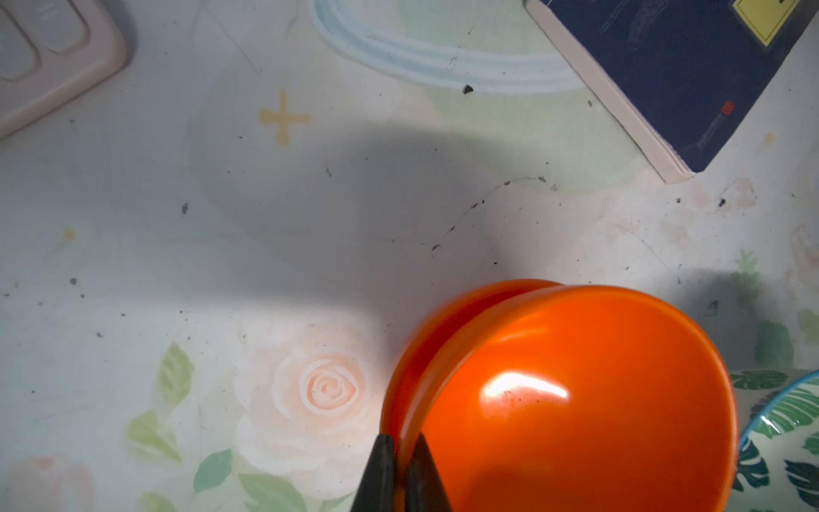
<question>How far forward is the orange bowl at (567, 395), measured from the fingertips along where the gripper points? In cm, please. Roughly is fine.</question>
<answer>3 cm more.</answer>
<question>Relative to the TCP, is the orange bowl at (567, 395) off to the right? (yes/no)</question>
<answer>Yes</answer>
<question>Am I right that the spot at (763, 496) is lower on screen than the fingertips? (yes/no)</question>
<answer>Yes.</answer>
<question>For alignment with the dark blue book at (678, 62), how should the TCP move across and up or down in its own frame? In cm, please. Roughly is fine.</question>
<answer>Go 14 cm to the right and 11 cm up.</answer>
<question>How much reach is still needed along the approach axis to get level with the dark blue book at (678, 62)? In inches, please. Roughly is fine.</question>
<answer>Around 5 in forward.</answer>
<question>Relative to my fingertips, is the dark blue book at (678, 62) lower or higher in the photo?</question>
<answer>The dark blue book at (678, 62) is higher in the photo.</answer>
